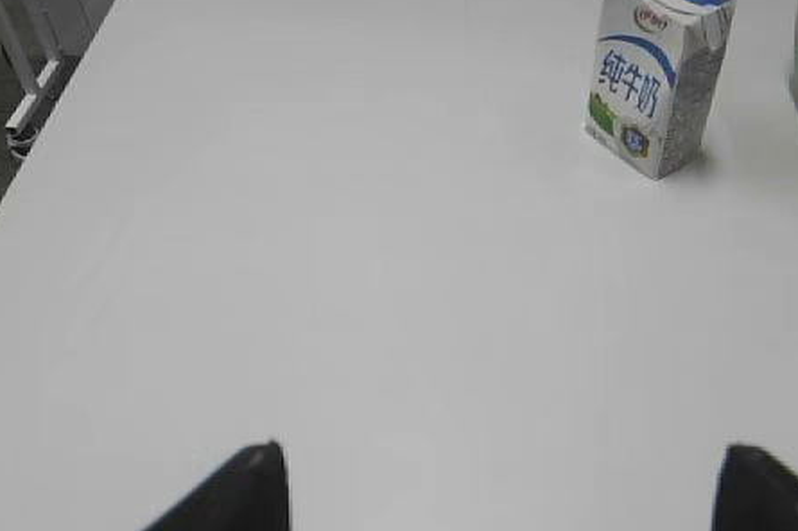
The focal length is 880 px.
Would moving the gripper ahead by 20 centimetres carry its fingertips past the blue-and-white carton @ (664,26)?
No
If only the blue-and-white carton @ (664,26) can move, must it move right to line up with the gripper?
No
